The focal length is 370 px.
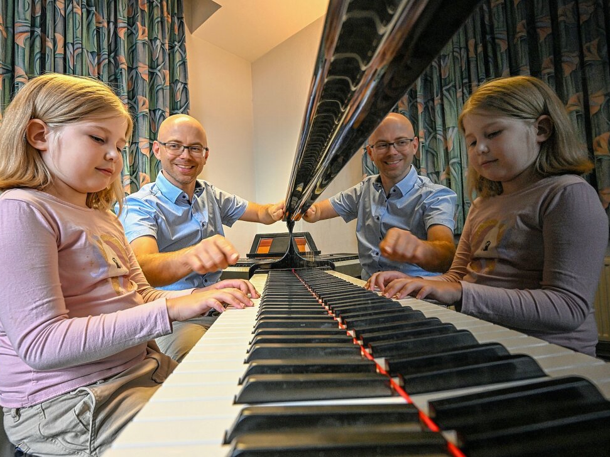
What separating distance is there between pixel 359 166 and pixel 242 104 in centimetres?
177

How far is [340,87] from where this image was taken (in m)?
0.22

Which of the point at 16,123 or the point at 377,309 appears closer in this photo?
the point at 377,309

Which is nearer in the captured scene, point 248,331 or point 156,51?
point 248,331

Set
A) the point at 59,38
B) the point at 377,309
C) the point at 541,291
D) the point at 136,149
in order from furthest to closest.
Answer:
1. the point at 136,149
2. the point at 59,38
3. the point at 377,309
4. the point at 541,291

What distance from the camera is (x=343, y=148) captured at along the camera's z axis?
1.08 ft

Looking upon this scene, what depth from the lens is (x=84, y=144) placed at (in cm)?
55

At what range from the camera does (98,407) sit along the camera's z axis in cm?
46

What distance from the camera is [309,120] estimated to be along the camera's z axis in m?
0.30

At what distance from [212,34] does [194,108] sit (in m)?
0.46

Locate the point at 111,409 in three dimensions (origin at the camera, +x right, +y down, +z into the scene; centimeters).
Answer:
(-25, 23, 47)

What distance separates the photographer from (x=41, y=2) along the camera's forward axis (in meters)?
1.44

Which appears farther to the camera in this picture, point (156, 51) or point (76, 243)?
point (156, 51)

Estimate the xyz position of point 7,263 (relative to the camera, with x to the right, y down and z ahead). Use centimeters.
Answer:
(-35, 4, 43)

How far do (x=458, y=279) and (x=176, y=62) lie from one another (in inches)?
80.3

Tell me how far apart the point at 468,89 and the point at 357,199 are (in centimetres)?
65

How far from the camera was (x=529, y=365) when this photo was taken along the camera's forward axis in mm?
203

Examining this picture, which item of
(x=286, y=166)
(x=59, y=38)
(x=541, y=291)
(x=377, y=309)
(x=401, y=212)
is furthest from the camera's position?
(x=286, y=166)

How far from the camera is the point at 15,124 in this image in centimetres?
54

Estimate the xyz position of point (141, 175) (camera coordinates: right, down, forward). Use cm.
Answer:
(-76, -25, 170)

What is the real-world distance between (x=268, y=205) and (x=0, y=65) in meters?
1.07

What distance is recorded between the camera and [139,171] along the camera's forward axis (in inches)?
67.6

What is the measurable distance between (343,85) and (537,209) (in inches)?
5.2
